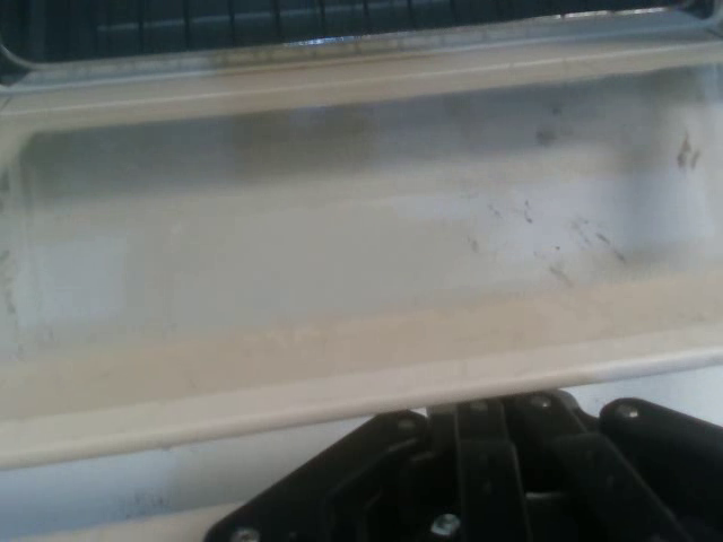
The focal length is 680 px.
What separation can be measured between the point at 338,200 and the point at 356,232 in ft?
0.07

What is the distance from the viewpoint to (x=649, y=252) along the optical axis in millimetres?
366

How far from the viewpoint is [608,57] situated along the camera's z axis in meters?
0.38

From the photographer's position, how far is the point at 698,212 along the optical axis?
0.38 meters

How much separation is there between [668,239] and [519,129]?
0.334ft

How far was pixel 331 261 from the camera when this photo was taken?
1.180ft

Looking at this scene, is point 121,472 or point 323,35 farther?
point 323,35

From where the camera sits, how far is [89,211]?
0.37 meters

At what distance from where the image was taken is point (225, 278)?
13.97 inches

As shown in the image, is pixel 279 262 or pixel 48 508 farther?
pixel 279 262

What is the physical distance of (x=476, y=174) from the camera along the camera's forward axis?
15.06 inches

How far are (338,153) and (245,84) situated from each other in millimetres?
66

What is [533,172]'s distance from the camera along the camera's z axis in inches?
15.12

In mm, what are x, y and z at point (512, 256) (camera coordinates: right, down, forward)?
(80, -7, 363)

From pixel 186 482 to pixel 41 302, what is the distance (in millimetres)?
120

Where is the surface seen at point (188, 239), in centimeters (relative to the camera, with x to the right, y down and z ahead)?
(-9.2, -1.6, 36.3)

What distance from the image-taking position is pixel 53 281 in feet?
1.15

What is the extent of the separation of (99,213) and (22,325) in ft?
0.23

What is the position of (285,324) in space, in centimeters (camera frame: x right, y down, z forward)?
(-3.9, 2.8, 34.6)

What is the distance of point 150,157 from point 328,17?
12.9 cm
